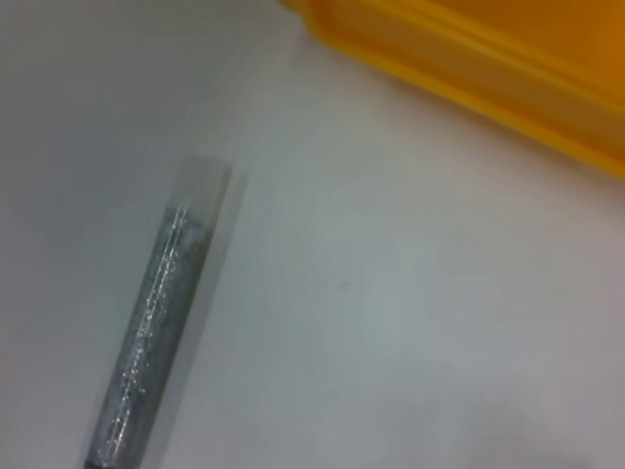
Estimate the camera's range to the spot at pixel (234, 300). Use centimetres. 21.0 cm.
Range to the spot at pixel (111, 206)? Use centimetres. 21.9 cm.
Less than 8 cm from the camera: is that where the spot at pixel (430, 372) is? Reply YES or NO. NO.
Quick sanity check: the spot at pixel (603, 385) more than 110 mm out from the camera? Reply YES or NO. YES.
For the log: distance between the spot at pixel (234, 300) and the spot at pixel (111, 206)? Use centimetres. 5.2 cm.
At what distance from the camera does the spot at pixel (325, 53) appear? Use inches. 8.5 in.
